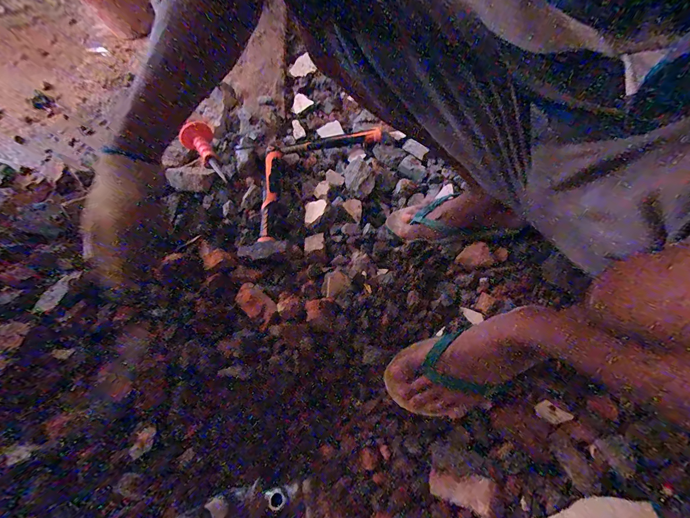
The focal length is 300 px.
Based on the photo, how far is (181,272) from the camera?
1.808 feet

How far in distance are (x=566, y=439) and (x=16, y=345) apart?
0.779m

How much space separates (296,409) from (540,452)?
1.152 ft

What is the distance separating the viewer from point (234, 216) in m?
0.649

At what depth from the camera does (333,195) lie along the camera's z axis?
0.683 metres

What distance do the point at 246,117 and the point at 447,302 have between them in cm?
67.5

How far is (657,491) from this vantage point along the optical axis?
32.1cm

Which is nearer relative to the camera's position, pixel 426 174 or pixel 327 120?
pixel 426 174

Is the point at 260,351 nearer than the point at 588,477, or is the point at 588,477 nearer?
the point at 588,477

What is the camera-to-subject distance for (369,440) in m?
0.482

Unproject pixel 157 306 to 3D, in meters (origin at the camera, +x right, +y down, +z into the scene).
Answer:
(-0.323, 0.081, 0.524)

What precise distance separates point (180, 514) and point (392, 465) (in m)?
0.310

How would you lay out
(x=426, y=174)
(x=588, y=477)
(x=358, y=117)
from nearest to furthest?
(x=588, y=477) → (x=426, y=174) → (x=358, y=117)

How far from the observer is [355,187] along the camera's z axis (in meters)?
0.678

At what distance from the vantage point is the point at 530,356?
451 mm

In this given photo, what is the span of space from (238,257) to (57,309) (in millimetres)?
286

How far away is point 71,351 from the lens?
1.533 ft

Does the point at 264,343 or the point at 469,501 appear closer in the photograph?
the point at 469,501

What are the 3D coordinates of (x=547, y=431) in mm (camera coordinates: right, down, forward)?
(268, 228, 401)

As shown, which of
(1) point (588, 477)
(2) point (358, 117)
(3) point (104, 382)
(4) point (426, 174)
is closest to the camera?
(1) point (588, 477)

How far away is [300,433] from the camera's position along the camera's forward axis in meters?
0.493

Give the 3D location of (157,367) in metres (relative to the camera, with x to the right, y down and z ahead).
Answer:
(-0.303, 0.175, 0.488)

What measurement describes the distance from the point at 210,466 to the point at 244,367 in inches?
5.78
